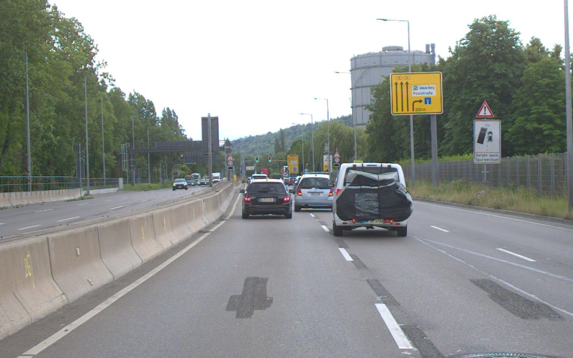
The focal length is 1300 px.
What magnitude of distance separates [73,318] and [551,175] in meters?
38.8

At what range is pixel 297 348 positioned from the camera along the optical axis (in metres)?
11.5

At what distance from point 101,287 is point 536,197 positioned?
122 ft

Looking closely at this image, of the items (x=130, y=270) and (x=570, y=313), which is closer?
(x=570, y=313)

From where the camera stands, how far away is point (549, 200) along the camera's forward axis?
1696 inches

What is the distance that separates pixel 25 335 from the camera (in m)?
12.4

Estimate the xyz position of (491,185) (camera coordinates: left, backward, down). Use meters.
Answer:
(-10.16, -63.90, 0.32)

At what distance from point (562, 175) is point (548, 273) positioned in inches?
1124

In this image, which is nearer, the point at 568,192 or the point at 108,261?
the point at 108,261

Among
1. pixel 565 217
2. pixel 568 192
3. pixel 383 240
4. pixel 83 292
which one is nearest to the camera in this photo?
pixel 83 292

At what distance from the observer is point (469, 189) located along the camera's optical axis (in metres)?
71.4

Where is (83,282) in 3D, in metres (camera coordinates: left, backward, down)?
(2.48, -15.88, 1.26)

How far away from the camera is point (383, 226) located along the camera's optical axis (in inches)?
1212

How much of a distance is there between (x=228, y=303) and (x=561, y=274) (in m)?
7.04

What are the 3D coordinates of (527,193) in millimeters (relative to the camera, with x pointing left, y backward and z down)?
(-10057, -53960, 589)

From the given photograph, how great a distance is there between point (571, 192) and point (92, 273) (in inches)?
1292

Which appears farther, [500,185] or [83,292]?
[500,185]

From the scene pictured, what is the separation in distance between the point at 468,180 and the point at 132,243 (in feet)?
175

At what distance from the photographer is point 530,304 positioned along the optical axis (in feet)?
52.1

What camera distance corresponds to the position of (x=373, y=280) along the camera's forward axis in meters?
19.3

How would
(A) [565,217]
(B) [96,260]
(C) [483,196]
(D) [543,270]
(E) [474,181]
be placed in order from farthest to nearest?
(E) [474,181] > (C) [483,196] > (A) [565,217] > (D) [543,270] > (B) [96,260]

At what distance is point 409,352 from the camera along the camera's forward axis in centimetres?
1131

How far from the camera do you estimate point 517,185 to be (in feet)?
190
